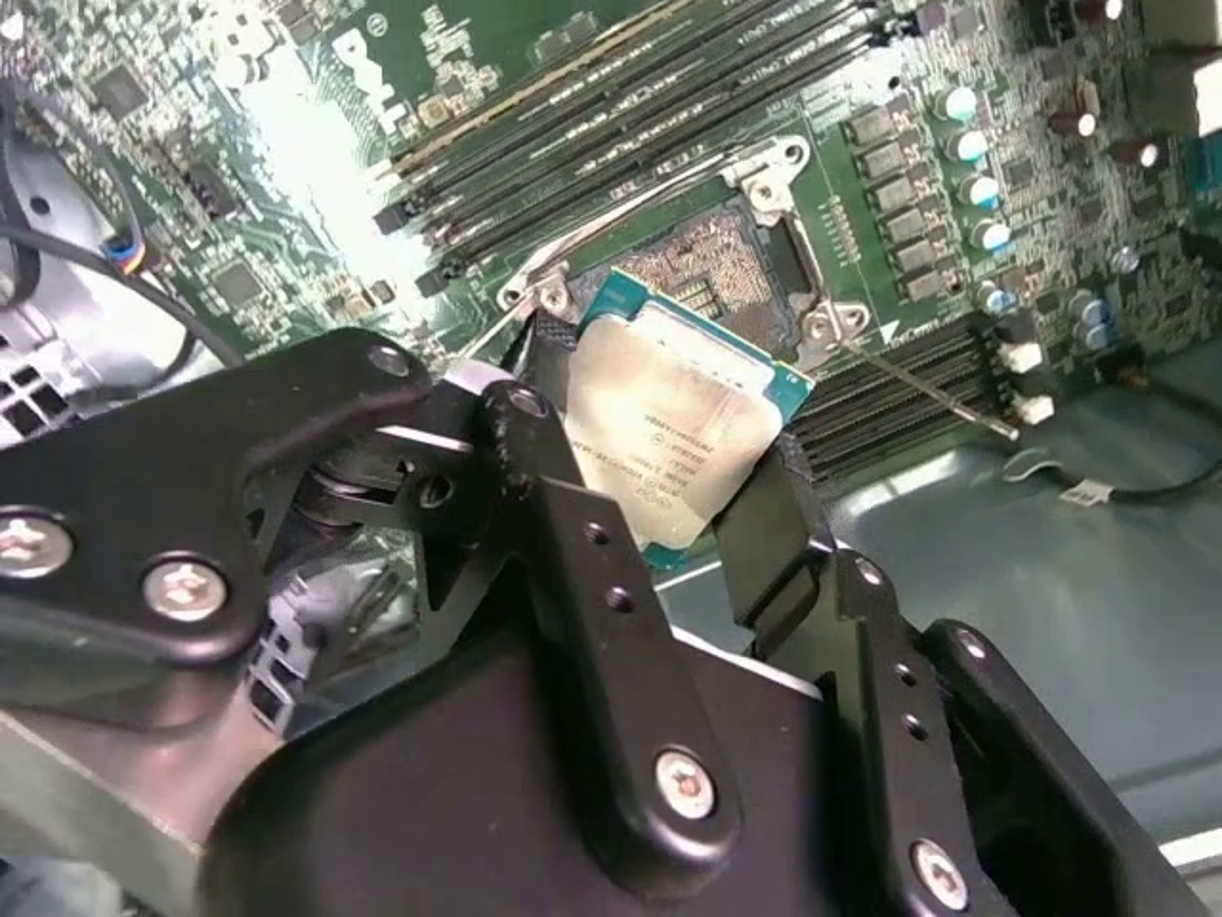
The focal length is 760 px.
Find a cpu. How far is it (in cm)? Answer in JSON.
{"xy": [680, 432], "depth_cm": 14.2}
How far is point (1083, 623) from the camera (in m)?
0.194
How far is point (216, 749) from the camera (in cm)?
6.2
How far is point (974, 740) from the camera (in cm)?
10.4
